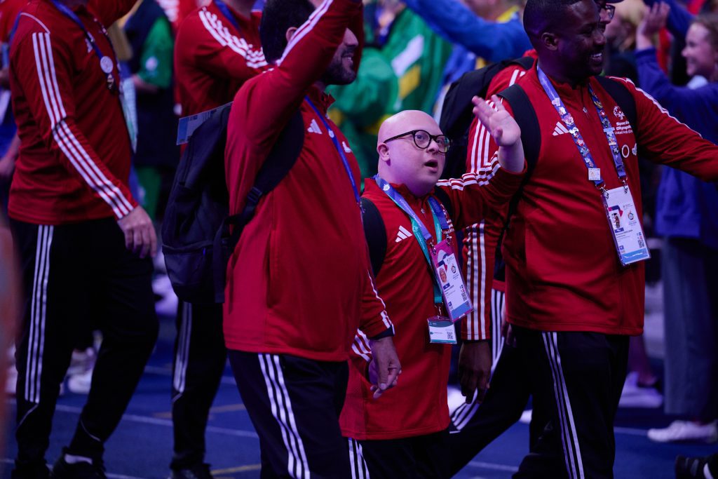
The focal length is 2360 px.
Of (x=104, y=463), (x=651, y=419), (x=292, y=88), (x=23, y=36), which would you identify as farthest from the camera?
(x=651, y=419)

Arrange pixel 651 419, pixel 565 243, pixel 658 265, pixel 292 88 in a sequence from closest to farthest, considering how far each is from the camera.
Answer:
pixel 292 88 < pixel 565 243 < pixel 651 419 < pixel 658 265

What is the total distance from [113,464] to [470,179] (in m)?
3.60

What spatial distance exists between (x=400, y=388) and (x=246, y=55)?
2.71 m

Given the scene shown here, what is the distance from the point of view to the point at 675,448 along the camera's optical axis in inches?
484

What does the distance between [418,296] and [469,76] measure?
1.89 meters

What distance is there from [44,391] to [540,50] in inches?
104

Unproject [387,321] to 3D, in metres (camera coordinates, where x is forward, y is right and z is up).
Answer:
(7.17, 0.09, -0.25)

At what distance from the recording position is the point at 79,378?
47.6ft

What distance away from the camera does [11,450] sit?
36.5 ft

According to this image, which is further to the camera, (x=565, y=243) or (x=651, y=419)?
(x=651, y=419)

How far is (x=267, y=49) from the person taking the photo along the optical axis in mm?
7121

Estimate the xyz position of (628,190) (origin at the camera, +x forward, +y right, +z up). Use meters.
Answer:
(7.86, 0.90, 0.16)

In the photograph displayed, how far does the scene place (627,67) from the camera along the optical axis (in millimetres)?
14023

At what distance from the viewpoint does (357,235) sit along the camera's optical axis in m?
6.75

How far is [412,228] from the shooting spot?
7777mm

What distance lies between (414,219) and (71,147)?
168 cm

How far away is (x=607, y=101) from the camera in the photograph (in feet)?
26.6

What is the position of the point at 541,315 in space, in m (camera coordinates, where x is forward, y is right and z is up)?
(7.83, 0.61, -0.25)

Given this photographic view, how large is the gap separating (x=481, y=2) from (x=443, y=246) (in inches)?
266

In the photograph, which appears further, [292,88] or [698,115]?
[698,115]

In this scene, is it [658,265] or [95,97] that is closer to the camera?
[95,97]

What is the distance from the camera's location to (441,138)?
26.3 ft
